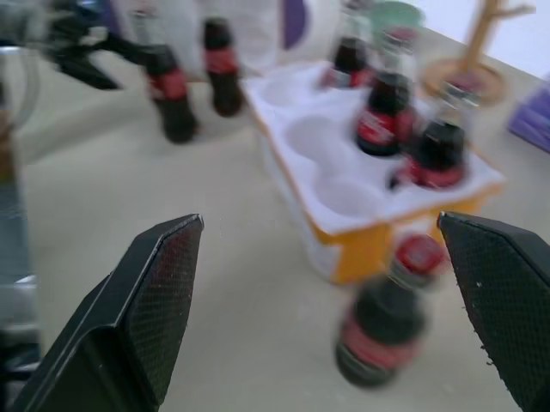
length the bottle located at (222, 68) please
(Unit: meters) 0.142
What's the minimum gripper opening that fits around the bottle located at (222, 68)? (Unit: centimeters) 4.3
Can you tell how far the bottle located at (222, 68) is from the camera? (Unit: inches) 18.2
